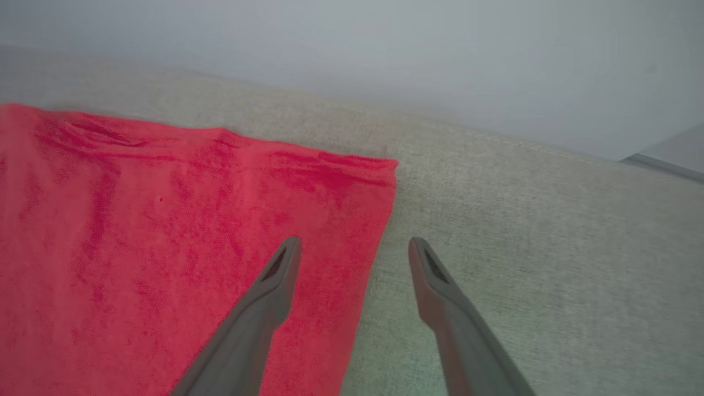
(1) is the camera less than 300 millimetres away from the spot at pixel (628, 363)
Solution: Yes
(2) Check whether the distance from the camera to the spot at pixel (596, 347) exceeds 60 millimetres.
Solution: Yes
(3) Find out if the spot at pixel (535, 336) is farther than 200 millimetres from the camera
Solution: No
